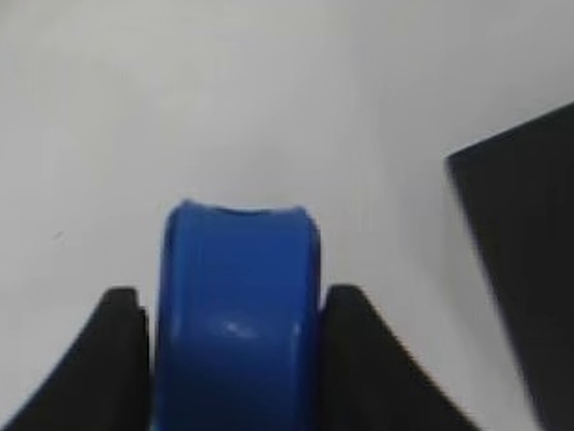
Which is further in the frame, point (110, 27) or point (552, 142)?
point (110, 27)

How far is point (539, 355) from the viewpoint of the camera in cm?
21.8

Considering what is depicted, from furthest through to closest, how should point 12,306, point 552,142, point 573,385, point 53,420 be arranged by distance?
point 12,306, point 573,385, point 552,142, point 53,420

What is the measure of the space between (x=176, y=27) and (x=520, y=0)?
3.57 inches

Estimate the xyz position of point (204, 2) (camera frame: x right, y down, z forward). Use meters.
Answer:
(-0.021, -0.055, 0.233)

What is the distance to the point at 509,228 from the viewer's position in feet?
0.68

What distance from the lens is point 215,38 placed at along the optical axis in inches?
9.17

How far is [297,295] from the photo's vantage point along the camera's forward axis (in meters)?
0.11

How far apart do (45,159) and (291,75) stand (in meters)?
0.07

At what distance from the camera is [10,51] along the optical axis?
8.97 inches

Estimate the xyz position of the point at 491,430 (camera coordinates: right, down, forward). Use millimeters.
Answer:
(50, 52, 237)

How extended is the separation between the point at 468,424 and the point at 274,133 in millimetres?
152

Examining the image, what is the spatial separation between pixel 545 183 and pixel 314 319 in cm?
8.5

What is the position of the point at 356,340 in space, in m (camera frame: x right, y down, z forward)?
(0.007, 0.013, 0.101)

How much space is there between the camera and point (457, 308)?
0.24m

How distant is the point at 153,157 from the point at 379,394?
5.87 inches

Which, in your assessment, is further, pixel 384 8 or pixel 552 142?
pixel 384 8

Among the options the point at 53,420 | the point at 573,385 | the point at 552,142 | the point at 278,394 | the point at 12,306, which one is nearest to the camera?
the point at 53,420

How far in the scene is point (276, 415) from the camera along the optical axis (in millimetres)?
108

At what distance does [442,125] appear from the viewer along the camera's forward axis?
23.8 centimetres

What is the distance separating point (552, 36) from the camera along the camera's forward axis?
0.24 metres

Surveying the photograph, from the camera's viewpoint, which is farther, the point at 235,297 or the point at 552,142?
the point at 552,142

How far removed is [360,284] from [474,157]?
0.04 m
